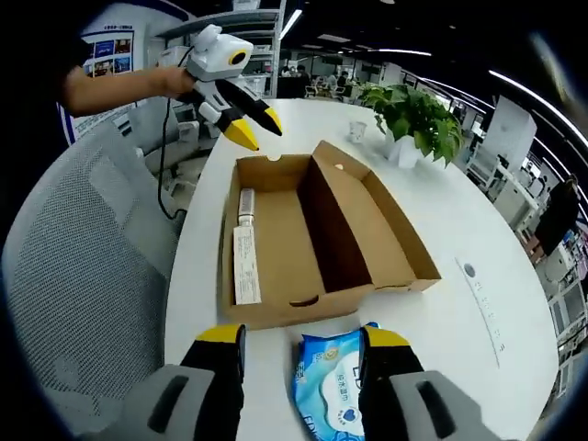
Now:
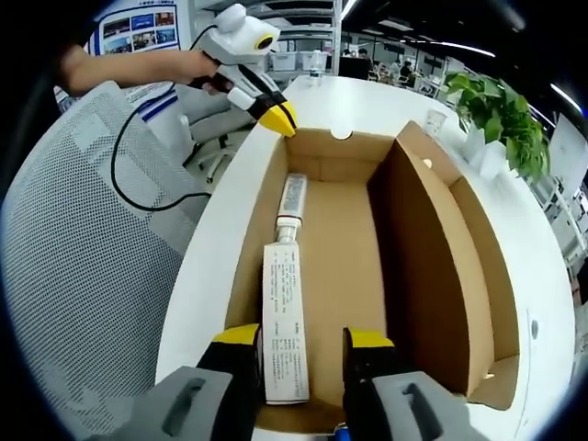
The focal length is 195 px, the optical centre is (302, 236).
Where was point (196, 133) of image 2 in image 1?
[149, 166]
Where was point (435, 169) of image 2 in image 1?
[347, 170]
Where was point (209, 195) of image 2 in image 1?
[185, 211]
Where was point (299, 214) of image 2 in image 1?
[251, 213]
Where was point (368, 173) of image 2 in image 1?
[296, 181]
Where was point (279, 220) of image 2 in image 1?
[240, 218]
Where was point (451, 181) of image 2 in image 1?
[362, 176]
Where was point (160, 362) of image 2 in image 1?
[167, 332]
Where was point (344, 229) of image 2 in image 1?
[282, 220]
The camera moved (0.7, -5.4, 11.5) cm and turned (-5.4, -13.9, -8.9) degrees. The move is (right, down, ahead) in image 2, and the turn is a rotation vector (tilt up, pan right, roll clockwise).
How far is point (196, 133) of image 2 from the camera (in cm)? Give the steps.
In image 1: (149, 166)
Lens distortion: too large to triangulate
Estimated depth ≈ 116.0 cm
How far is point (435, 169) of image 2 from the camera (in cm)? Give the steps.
In image 1: (347, 170)
Lens distortion: too large to triangulate
Estimated depth ≈ 24.6 cm
